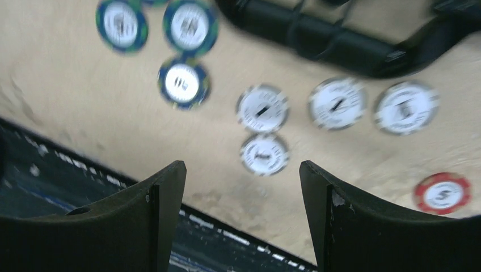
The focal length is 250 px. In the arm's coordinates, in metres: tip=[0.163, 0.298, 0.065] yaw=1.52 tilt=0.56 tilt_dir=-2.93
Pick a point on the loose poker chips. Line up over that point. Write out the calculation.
Loose poker chips: pixel (263, 154)
Going straight down, the gripper lands at: (253, 135)
Offset right in the picture ≈ 0.008 m
Offset up in the picture ≈ -0.017 m
Picture right, in the arm's axes = (cos(yaw), sin(yaw)) = (cos(1.52), sin(1.52)) = (0.051, 0.999)
Picture up, in the arm's axes = (-sin(yaw), cos(yaw)) = (-0.999, 0.051)
Move = offset right × picture right + offset up × picture up = 0.008 × (0.051, 0.999) + (-0.017) × (-0.999, 0.051) = (0.017, 0.007) m
Goal = tip + move = (0.163, 0.298) + (0.017, 0.007) = (0.180, 0.305) m
Distance to move = √(0.017² + 0.007²) = 0.018 m
Lined up before moving (within 0.02 m)? 0.018 < 0.02, so yes
